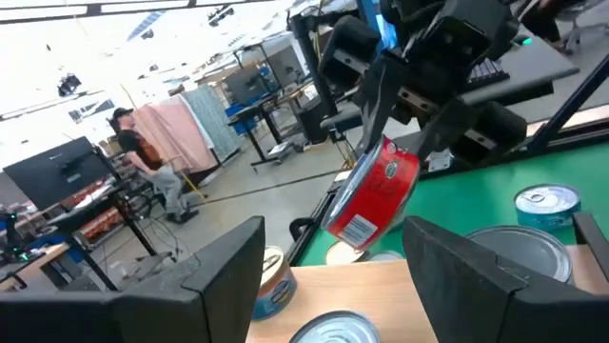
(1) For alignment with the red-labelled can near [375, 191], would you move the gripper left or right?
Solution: right
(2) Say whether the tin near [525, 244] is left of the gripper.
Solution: nope
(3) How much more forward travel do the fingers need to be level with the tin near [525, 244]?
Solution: ~0.113 metres
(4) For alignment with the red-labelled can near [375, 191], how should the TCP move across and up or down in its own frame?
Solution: 0.033 metres to the right, 0.022 metres down
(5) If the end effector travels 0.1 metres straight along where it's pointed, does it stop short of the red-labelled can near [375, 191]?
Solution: nope
